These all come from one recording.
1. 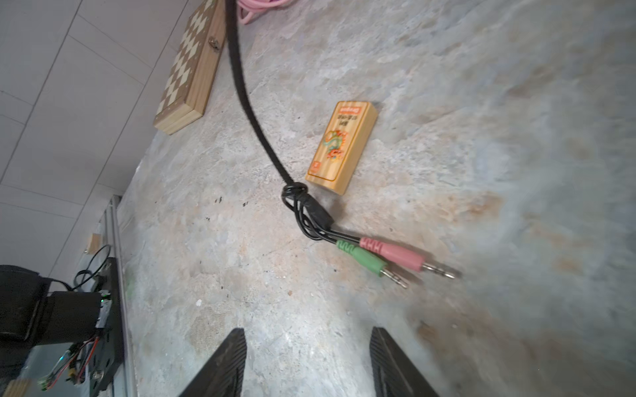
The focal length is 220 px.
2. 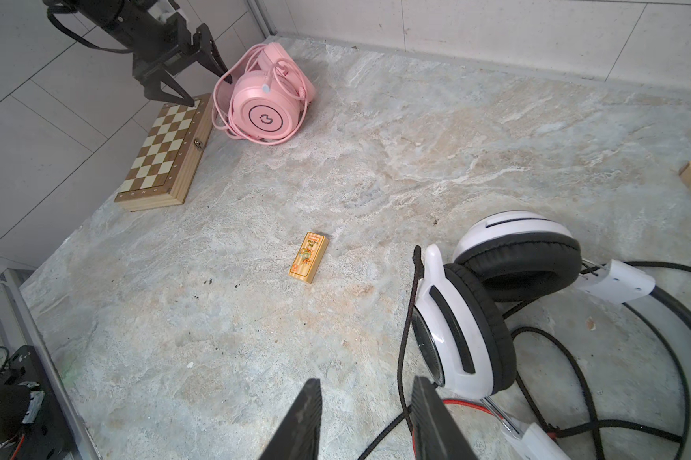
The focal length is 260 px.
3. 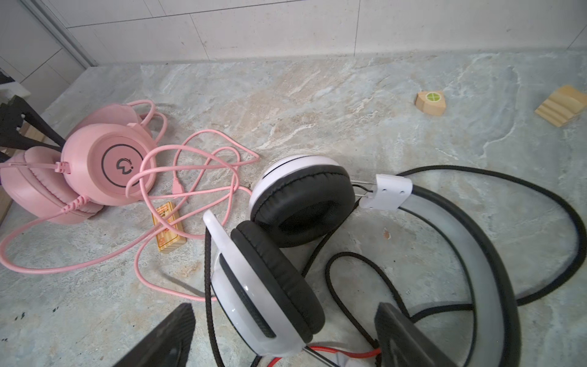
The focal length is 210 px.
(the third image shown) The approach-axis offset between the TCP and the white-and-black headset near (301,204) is 3.0 inches.
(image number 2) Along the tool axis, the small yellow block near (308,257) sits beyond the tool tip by 9.2 inches.
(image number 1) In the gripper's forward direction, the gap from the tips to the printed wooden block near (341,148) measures 3.6 inches.
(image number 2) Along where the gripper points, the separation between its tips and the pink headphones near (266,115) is 15.8 inches.
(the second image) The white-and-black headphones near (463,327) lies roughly 4.6 inches from the fingertips.
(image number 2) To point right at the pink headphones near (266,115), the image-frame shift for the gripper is up.
